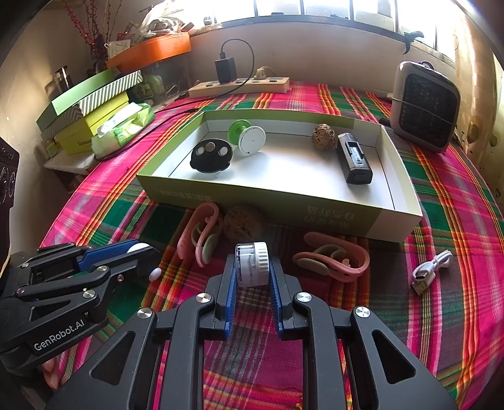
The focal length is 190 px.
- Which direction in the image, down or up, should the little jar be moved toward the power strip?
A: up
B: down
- A
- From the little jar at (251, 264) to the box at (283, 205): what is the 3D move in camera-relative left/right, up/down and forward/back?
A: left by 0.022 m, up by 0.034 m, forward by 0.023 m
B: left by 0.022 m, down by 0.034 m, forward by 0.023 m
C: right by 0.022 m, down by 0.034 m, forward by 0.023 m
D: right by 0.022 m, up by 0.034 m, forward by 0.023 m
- D
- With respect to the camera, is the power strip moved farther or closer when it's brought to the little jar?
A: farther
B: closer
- B
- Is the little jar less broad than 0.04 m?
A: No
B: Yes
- B
